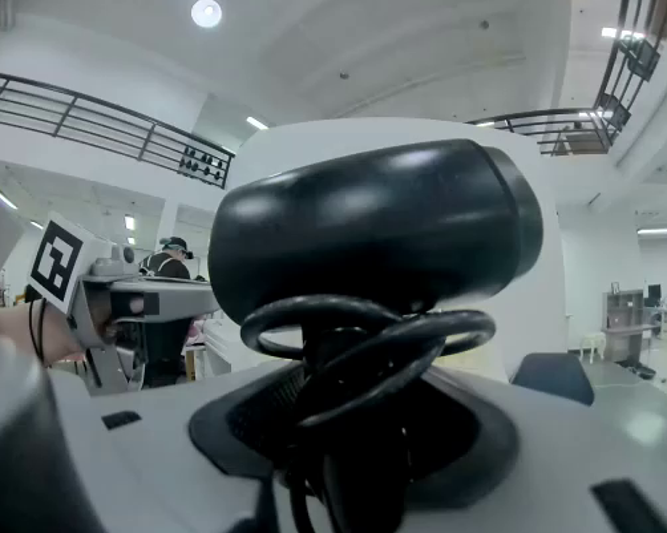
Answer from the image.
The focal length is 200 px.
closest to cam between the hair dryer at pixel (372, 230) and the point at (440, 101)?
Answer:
The hair dryer at pixel (372, 230).
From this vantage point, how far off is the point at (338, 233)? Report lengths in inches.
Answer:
Approximately 3.0 inches.
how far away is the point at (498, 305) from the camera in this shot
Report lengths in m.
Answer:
Approximately 0.822 metres.
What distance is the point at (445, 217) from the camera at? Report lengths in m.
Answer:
Approximately 0.067 metres.
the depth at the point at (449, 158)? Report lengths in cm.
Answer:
Approximately 7.0 centimetres.
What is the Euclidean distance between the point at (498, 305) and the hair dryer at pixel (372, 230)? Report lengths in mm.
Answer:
Approximately 1132 millimetres.
